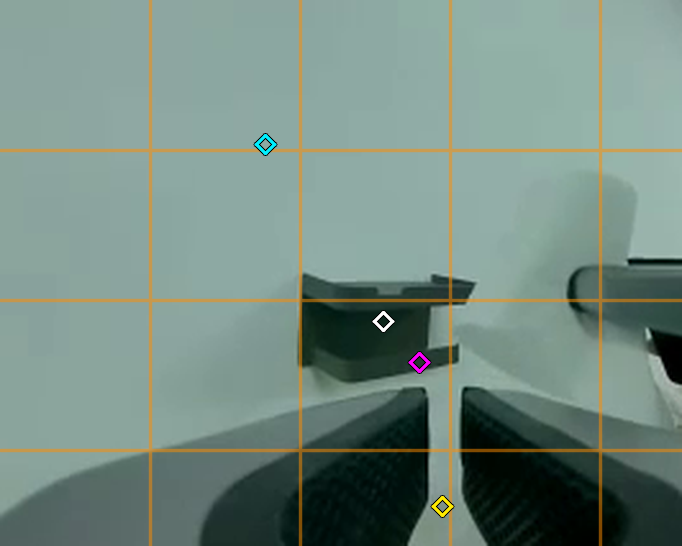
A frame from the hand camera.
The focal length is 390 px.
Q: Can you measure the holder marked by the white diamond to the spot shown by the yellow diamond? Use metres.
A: 0.322
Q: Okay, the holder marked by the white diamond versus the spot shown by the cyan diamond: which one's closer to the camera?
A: spot shown by the cyan diamond
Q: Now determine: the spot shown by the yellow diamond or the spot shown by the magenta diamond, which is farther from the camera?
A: spot shown by the yellow diamond
